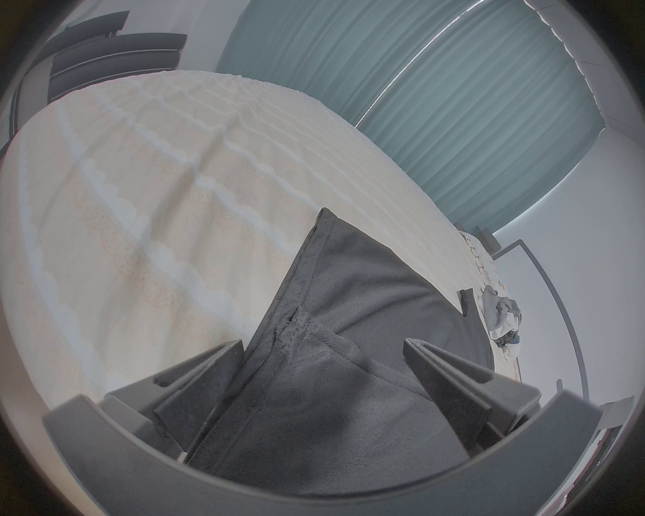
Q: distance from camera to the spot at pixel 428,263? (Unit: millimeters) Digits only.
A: 341
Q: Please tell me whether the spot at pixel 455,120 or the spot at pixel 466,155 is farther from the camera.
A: spot at pixel 466,155
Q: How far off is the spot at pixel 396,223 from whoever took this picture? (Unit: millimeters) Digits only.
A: 341
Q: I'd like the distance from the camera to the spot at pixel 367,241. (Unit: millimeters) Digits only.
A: 214
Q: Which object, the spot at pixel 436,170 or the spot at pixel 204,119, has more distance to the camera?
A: spot at pixel 436,170
